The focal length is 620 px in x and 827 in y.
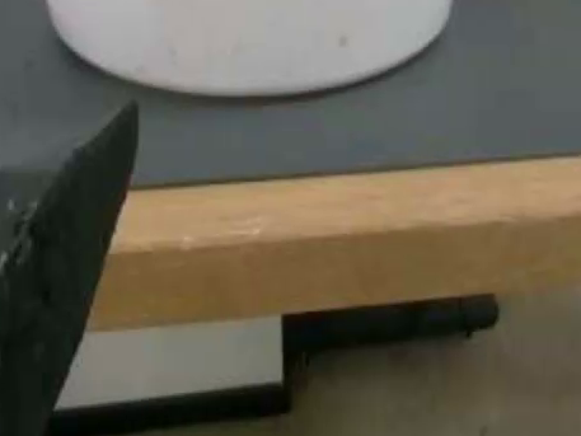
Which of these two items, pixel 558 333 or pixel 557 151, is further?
pixel 558 333

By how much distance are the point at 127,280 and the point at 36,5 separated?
16.1 centimetres

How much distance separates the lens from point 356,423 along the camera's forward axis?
3.704 feet

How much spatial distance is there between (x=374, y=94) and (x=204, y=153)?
0.223ft

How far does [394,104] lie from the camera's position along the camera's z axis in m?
0.226

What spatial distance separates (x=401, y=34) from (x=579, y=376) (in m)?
1.128

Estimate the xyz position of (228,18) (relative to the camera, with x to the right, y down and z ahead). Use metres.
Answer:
(-0.021, -0.051, 0.206)

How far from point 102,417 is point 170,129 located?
99.1cm

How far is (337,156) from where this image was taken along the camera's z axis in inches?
7.96

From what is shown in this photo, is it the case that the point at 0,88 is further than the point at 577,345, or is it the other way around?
the point at 577,345

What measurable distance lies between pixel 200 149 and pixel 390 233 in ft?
0.220

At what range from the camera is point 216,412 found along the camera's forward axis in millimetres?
1133

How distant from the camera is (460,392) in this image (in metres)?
1.173

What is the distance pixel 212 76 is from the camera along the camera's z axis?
218 mm

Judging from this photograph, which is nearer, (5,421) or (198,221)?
(5,421)

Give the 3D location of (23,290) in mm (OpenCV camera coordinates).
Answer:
(-37, 7, 88)

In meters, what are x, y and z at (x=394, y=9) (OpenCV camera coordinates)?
(0.039, -0.058, 0.223)

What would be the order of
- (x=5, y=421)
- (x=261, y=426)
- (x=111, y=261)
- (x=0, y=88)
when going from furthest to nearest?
(x=261, y=426) → (x=0, y=88) → (x=111, y=261) → (x=5, y=421)

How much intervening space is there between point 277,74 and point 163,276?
0.229ft

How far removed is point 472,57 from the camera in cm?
25.5

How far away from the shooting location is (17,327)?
0.086 meters

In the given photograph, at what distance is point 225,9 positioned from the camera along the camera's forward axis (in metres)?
0.204

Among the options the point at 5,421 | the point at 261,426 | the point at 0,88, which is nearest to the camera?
the point at 5,421
